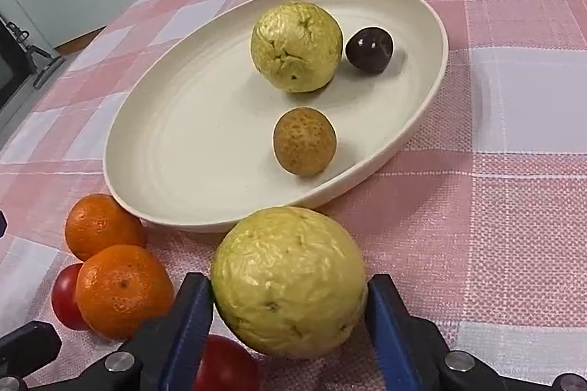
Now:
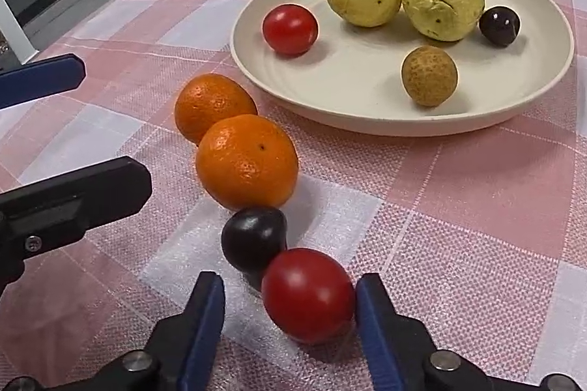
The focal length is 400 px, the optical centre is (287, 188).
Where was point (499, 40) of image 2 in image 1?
[373, 66]
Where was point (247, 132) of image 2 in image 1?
[110, 270]
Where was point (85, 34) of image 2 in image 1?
[8, 158]
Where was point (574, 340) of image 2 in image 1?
out of view
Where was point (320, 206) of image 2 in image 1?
hidden
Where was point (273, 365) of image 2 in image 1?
out of view
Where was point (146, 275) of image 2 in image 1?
out of view
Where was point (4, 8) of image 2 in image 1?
out of view
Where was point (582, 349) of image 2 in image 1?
out of view
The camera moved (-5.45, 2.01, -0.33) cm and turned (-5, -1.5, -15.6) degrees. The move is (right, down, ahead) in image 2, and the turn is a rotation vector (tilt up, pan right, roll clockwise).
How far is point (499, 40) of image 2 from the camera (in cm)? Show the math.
Same point in image 1: (373, 66)
Lens distortion: too large to triangulate
Depth ≈ 19.2 cm
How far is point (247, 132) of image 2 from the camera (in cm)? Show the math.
Same point in image 1: (110, 270)
Lens distortion: too large to triangulate
Depth ≈ 14.8 cm
